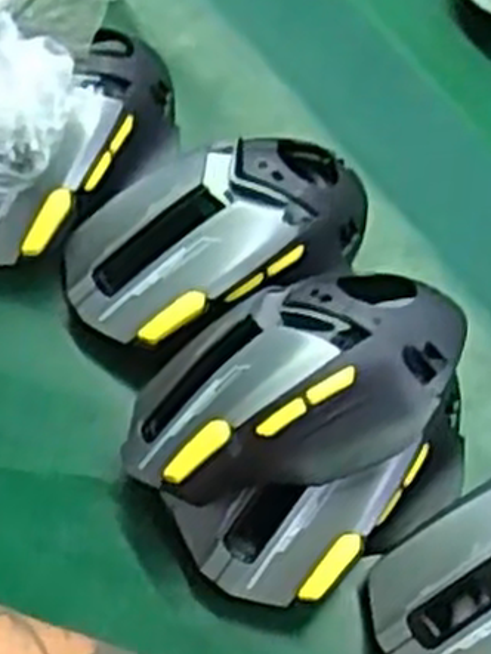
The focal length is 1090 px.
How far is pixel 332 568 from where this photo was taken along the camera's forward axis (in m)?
0.344

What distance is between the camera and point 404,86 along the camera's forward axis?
475mm

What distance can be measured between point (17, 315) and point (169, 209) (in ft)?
0.251

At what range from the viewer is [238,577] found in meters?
0.355

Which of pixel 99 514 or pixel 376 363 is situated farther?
pixel 99 514

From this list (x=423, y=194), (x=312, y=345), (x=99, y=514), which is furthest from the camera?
(x=423, y=194)

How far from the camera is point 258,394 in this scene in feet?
1.103

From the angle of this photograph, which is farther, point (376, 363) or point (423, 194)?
point (423, 194)

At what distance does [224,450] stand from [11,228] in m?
0.124

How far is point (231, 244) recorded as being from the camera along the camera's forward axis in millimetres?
390

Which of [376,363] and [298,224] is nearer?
[376,363]

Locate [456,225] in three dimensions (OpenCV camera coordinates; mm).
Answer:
(83, -39, 442)

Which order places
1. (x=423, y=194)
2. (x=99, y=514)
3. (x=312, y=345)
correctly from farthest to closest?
(x=423, y=194), (x=99, y=514), (x=312, y=345)

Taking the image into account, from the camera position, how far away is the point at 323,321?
34.7 cm

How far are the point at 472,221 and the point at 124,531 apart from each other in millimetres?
186

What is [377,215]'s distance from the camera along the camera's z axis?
426 millimetres

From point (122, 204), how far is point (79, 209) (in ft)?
0.051

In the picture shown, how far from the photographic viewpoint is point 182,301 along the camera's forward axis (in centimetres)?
38.4

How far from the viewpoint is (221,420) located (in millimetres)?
336

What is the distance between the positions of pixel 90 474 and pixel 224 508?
5.8 cm

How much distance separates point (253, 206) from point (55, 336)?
9.0cm

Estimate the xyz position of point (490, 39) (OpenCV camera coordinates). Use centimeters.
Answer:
(10.2, -11.9, 47.7)

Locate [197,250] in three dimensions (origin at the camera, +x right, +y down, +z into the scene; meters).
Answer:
(-0.017, -0.026, 0.391)
